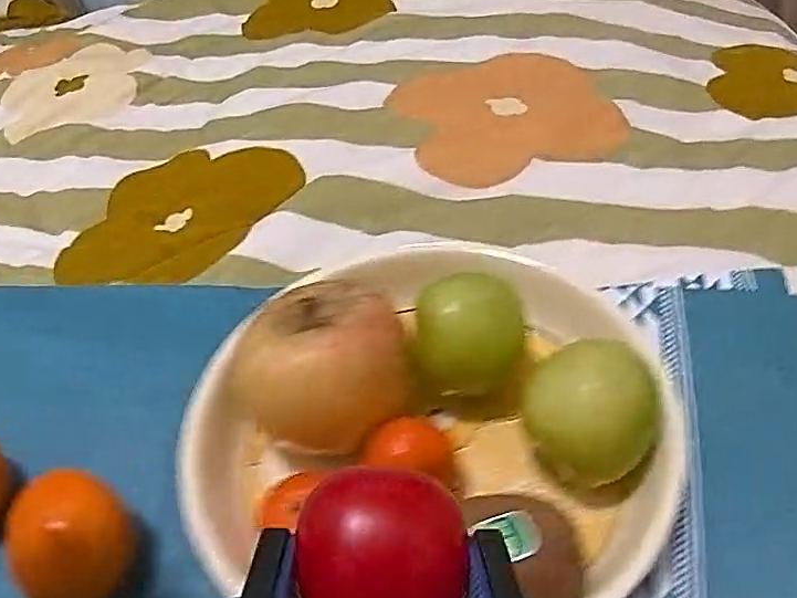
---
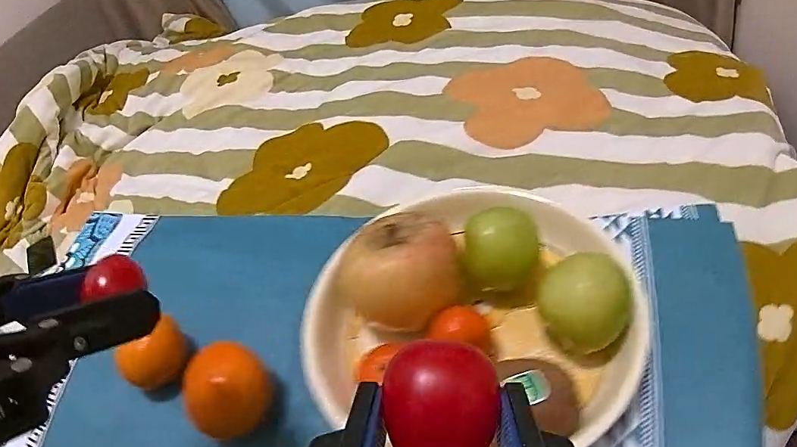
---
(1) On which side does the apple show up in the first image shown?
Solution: right
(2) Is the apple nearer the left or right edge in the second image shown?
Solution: right
